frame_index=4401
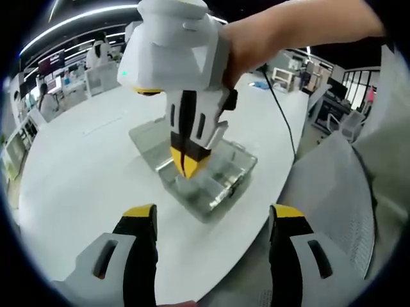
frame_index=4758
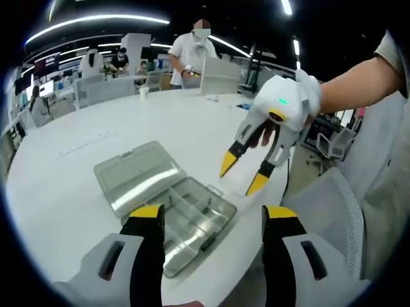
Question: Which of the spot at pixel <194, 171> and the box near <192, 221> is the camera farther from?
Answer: The spot at pixel <194, 171>.

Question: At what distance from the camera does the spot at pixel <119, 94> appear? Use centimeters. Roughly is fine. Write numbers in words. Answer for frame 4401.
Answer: Sixty-eight centimetres.

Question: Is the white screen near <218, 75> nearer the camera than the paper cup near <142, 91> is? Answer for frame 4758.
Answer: No.

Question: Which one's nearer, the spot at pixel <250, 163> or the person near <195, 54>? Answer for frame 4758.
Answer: The spot at pixel <250, 163>.

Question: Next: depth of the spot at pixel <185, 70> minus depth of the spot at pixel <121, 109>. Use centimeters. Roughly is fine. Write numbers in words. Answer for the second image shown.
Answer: Fifty-five centimetres.

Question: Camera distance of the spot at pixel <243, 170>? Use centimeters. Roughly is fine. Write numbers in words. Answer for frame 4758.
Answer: Thirty-eight centimetres.

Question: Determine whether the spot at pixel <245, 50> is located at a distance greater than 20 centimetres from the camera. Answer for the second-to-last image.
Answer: No.

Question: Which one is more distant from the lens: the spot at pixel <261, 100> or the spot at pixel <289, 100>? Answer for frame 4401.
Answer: The spot at pixel <289, 100>.

